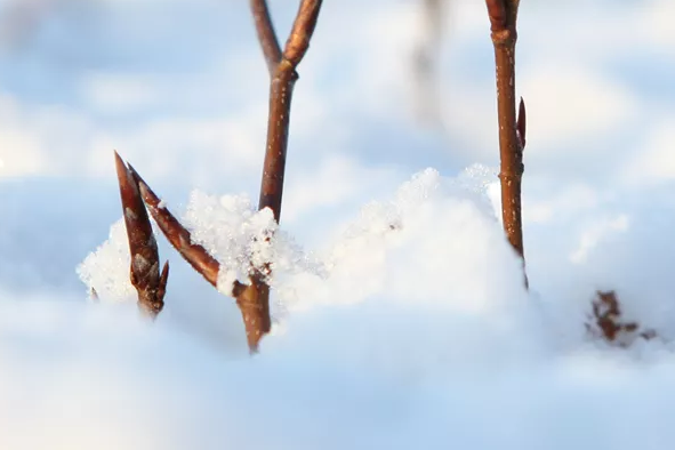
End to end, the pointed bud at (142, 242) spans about 2.1 centimeters.
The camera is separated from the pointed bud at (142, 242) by 23.3 centimeters.
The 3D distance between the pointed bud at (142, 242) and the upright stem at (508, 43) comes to 5.2 centimeters.
